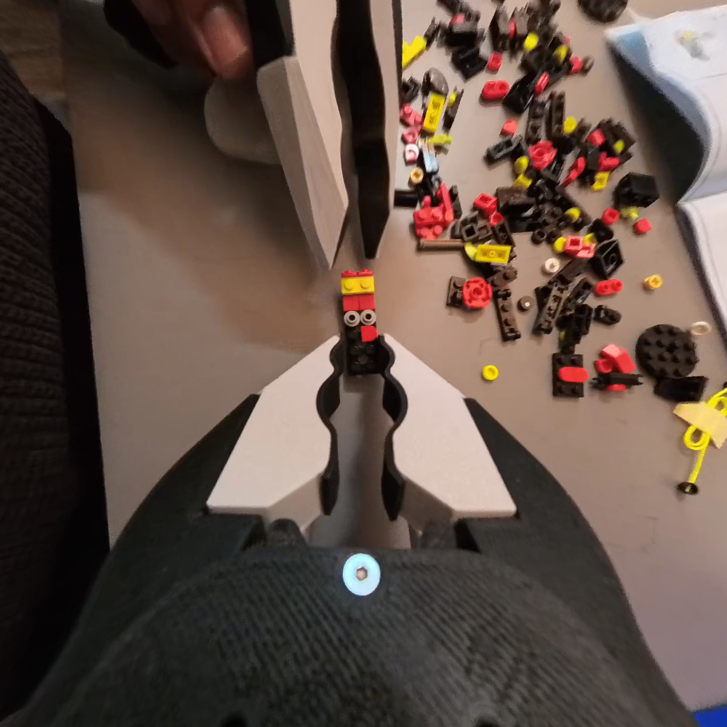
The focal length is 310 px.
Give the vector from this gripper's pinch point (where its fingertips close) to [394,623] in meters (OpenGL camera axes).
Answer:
(0.005, -0.052, 0.108)

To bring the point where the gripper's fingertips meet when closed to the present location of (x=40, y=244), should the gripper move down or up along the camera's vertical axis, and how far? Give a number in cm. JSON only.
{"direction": "up", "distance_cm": 3.6}

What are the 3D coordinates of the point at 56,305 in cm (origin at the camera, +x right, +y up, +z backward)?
(-13.3, 2.5, -13.2)

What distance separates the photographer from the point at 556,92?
0.597 ft

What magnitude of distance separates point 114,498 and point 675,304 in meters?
0.324

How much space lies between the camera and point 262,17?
84 millimetres

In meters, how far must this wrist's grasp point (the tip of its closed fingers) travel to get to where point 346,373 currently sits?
0.024

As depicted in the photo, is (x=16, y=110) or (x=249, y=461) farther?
(x=16, y=110)

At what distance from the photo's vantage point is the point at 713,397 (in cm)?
17.6

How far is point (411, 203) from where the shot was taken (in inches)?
6.78

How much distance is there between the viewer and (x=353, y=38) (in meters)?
0.118

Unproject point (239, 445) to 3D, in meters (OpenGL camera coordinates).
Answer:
(-0.031, -0.021, -0.077)

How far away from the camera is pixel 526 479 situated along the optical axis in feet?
0.228

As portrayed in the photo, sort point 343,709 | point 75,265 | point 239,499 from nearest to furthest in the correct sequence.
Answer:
point 343,709, point 239,499, point 75,265

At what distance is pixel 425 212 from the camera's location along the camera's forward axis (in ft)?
0.544

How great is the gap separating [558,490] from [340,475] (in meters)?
0.108

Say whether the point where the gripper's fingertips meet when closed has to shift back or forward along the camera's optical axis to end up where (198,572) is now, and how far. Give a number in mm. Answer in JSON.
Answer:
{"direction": "back", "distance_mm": 99}

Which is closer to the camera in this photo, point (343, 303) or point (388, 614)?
point (388, 614)

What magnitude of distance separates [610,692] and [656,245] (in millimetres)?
237

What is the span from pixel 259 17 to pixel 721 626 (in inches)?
13.20

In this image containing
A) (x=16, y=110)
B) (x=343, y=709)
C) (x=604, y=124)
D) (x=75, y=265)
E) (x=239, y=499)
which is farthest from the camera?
(x=604, y=124)

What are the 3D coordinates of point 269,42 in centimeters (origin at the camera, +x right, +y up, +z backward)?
(-2.7, 9.1, -8.7)

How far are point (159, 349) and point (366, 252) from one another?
0.116 metres

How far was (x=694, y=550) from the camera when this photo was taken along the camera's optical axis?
16.8 centimetres

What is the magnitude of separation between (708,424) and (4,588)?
33.7 centimetres

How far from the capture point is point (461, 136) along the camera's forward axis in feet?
0.597

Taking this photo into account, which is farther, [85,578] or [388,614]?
[85,578]
